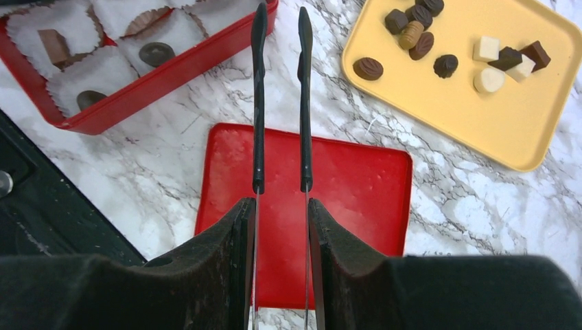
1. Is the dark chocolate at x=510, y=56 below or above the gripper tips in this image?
Above.
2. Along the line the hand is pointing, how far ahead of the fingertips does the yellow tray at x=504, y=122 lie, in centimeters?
21.9 centimeters.
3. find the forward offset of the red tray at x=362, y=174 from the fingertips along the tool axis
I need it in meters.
0.147 meters.
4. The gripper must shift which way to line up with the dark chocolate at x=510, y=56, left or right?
Right.
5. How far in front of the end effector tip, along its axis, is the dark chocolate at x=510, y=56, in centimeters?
26.5 centimeters.
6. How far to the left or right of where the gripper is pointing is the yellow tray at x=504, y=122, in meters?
Right: 0.290 meters.
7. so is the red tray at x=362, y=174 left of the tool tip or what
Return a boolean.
False
